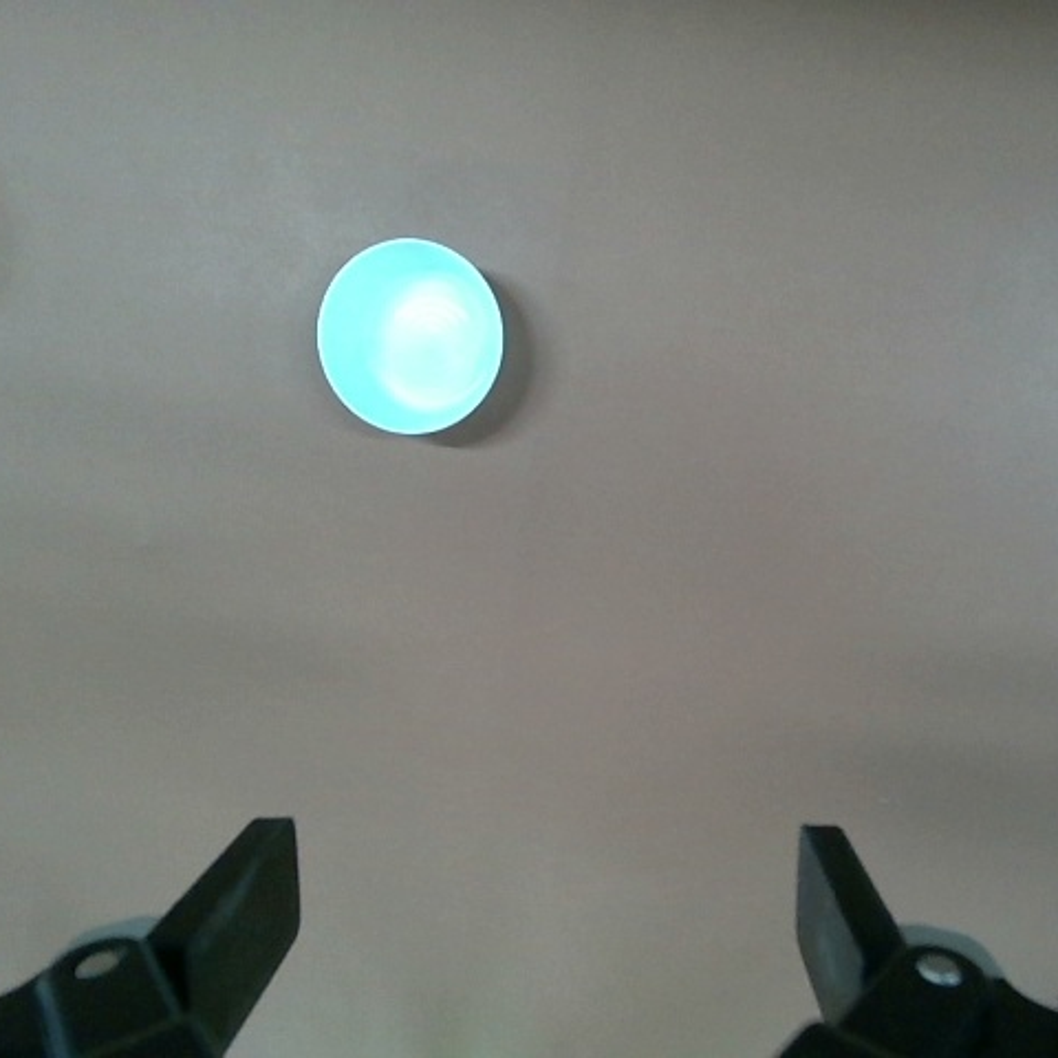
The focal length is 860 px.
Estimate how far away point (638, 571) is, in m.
0.585
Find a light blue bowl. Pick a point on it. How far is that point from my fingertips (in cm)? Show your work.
Where the fingertips would meet: at (555, 843), depth ≈ 16.4 cm
Light blue bowl: at (408, 320), depth ≈ 57.0 cm
Forward = object depth - fingertip depth = 57.0 - 16.4 = 40.6 cm
Right of the fingertips ≈ -12.5 cm
Down from the fingertips ≈ -20.1 cm
Straight-line distance = √(forward² + right² + down²) = √(40.6² + (-12.5)² + (-20.1)²) = 47.0 cm
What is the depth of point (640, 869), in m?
0.619
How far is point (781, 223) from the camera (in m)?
0.542
